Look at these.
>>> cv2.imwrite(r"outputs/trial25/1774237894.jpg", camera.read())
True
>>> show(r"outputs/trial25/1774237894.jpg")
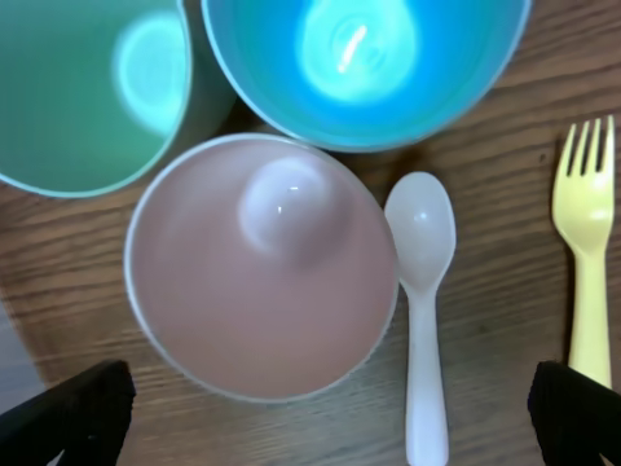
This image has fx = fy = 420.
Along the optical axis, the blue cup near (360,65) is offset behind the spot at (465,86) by 6.4 cm.
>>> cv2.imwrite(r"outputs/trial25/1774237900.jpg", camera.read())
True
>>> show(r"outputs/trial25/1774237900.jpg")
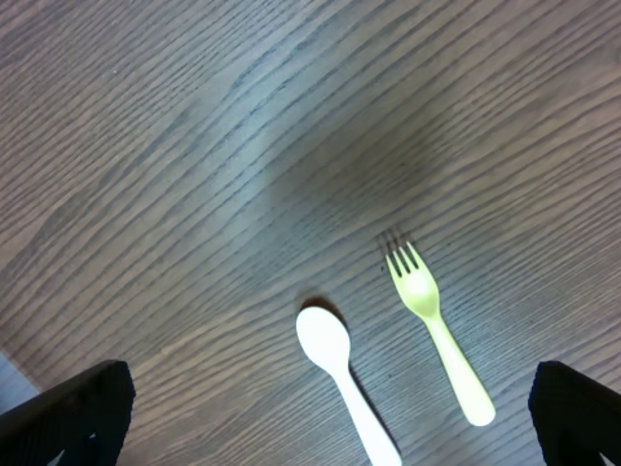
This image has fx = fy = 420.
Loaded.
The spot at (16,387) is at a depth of 31.9 cm.
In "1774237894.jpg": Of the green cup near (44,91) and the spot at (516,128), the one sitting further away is the spot at (516,128).
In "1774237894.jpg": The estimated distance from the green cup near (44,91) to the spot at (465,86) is 13.2 cm.
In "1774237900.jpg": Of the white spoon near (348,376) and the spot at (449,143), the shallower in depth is the spot at (449,143).
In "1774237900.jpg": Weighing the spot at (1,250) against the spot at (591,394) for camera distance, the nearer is the spot at (591,394).
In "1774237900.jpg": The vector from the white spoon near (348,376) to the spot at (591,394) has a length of 24.4 cm.
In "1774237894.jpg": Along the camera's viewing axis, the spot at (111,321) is 21.8 cm out.
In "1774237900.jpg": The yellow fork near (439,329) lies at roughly 28.8 cm from the camera.
